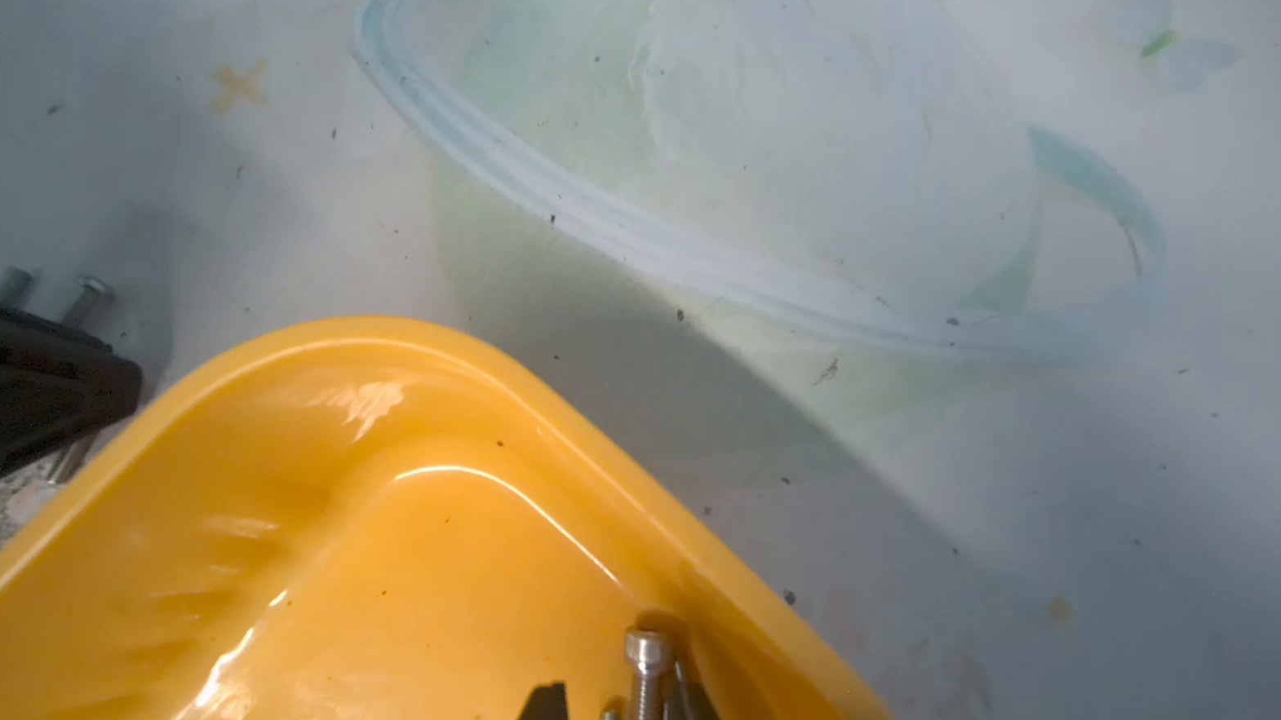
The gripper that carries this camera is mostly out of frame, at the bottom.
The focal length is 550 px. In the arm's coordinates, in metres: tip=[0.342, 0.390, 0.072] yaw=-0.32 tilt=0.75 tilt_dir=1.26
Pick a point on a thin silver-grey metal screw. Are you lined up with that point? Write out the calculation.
Thin silver-grey metal screw: pixel (652, 655)
Where the gripper would land if it went straight down: (605, 654)
Gap right in the image ≈ 0.011 m
Gap up in the image ≈ 0.002 m
Image right, in the arm's axes = (cos(yaw), sin(yaw)) = (cos(-0.32), sin(-0.32)) = (0.949, -0.315)
Image up, in the arm's axes = (-sin(yaw), cos(yaw)) = (0.315, 0.949)
Move = gap right · image right + gap up · image up = 0.011 · (0.949, -0.315) + 0.002 · (0.315, 0.949) = (0.011, -0.002) m
Target = tip + move = (0.342, 0.390) + (0.011, -0.002) = (0.353, 0.388) m
Length of the move = √(0.011² + (-0.002)²) = 0.011 m
Lined up (within 0.02 m)? 0.011 < 0.02, so yes
